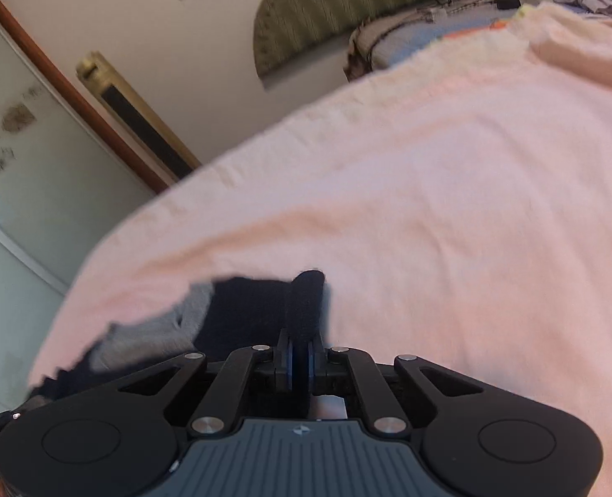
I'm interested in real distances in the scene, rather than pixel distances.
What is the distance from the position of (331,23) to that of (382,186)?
1.016 metres

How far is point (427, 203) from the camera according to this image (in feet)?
0.530

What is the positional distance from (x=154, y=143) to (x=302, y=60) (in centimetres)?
64.9

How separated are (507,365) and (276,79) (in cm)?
121.4

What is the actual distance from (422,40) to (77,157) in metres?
1.385

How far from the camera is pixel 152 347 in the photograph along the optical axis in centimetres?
21.0

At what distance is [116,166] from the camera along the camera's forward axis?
51.02 inches

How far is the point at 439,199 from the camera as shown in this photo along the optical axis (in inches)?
6.24

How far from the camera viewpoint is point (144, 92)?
108.8 centimetres

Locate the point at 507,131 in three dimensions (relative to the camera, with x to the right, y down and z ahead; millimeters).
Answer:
(129, -77, 158)

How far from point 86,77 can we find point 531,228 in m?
1.344

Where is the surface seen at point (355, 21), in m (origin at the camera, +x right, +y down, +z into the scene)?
(0.173, -0.793, 0.863)

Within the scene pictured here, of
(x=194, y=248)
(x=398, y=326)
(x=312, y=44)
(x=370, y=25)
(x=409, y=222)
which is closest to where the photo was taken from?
(x=398, y=326)

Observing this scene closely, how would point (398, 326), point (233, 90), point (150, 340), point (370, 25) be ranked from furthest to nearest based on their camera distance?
point (233, 90) > point (370, 25) > point (150, 340) > point (398, 326)

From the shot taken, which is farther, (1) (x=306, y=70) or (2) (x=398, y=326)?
(1) (x=306, y=70)

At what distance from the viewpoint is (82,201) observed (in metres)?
1.048

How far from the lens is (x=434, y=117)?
0.702 ft

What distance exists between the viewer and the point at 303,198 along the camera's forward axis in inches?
9.34

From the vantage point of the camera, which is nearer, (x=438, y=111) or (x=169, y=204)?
(x=438, y=111)

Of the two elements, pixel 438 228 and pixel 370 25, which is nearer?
pixel 438 228

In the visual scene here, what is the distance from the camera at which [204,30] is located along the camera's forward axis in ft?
3.023

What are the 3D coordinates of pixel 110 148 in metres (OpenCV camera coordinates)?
(-0.963, -0.508, 1.263)

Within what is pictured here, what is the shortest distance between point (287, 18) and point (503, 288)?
3.749ft
